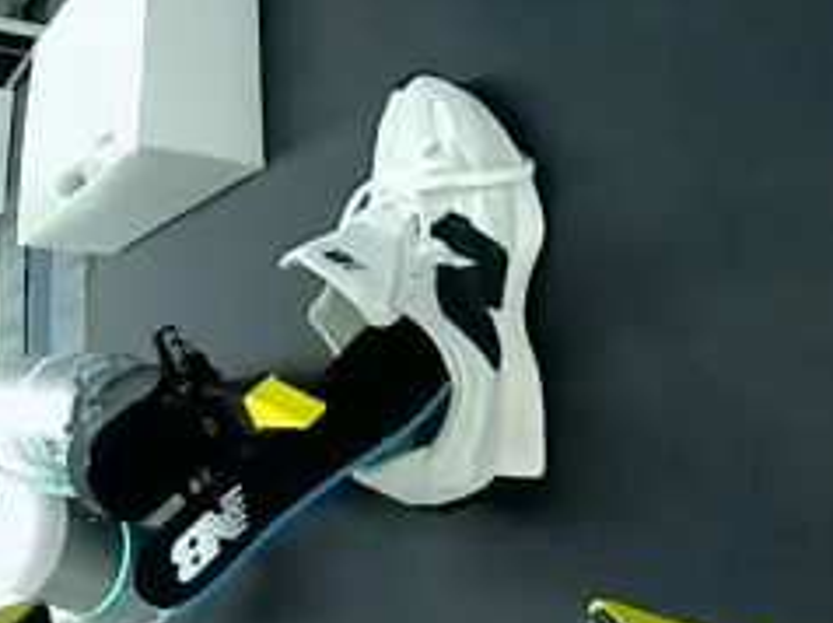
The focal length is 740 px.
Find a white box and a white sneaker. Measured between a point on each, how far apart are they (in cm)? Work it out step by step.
White box: pixel (141, 124), depth ≈ 62.2 cm
White sneaker: pixel (435, 246), depth ≈ 43.4 cm
Difference in the image plane ≈ 26.8 cm
Depth difference = 62.2 - 43.4 = 18.8 cm
Distance = sqrt(difference in the image plane^2 + depth difference^2) = sqrt(26.8^2 + 18.8^2) = 32.7 cm
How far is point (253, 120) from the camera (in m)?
0.706
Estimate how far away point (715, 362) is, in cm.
36.7
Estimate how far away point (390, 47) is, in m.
0.577
